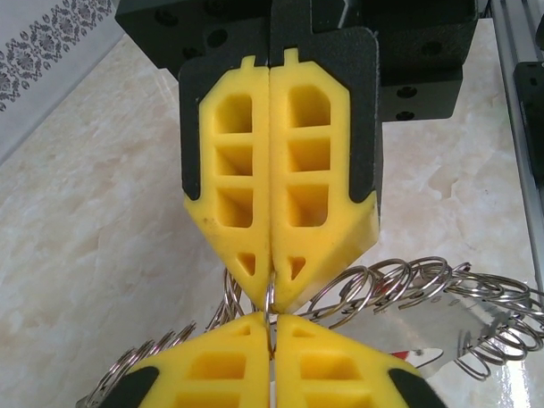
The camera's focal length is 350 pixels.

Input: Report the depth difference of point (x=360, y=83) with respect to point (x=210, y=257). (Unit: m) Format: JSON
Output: {"estimate_m": -0.289}
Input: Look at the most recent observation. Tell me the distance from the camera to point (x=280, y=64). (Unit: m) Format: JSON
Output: {"estimate_m": 0.088}
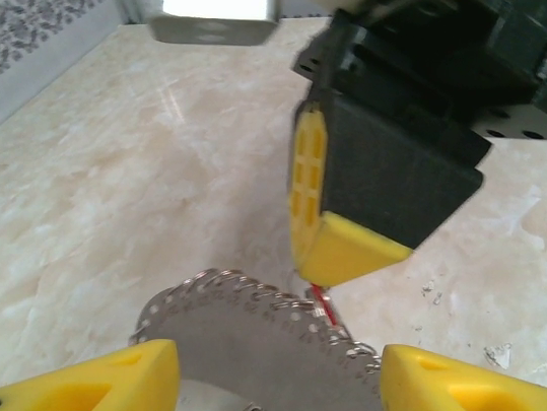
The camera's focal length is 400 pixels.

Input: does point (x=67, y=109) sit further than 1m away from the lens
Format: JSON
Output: {"estimate": false}
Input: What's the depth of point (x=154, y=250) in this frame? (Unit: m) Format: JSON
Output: {"estimate_m": 0.332}
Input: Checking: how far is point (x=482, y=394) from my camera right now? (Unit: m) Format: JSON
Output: {"estimate_m": 0.070}
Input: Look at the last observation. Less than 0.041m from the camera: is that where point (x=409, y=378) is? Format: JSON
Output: {"estimate": false}
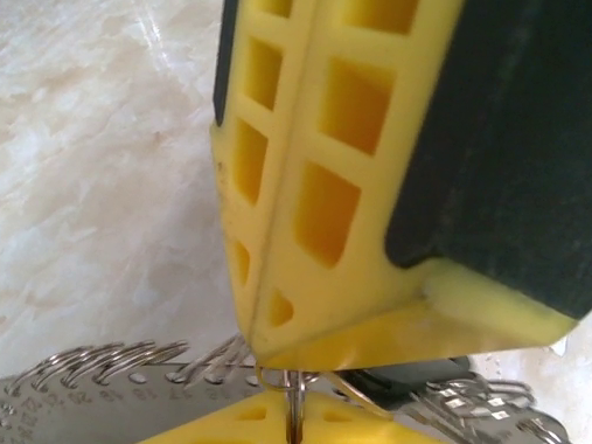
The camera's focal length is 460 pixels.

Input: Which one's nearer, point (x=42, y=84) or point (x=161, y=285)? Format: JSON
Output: {"estimate": "point (x=161, y=285)"}
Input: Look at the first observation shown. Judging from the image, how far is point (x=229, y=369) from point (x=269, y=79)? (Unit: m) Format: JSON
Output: {"estimate_m": 0.068}
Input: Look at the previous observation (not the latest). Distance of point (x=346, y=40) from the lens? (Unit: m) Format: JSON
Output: {"estimate_m": 0.124}
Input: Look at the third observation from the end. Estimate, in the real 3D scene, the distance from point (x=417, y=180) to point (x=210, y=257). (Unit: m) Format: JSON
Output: {"estimate_m": 0.238}
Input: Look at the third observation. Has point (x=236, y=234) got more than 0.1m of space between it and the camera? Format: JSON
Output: {"estimate": false}
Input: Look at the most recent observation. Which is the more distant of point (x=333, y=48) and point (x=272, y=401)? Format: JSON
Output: {"estimate": "point (x=272, y=401)"}
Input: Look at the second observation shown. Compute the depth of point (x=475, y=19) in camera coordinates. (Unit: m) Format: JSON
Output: {"estimate_m": 0.101}
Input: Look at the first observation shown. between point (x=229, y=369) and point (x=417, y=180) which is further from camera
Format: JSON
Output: {"estimate": "point (x=417, y=180)"}
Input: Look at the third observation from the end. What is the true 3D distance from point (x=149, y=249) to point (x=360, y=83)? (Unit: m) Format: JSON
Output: {"estimate_m": 0.356}
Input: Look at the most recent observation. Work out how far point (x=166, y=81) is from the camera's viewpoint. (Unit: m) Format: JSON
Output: {"estimate_m": 0.365}
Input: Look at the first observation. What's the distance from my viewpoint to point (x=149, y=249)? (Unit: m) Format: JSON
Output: {"estimate_m": 0.391}
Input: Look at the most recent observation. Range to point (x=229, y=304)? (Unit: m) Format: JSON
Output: {"estimate_m": 0.235}
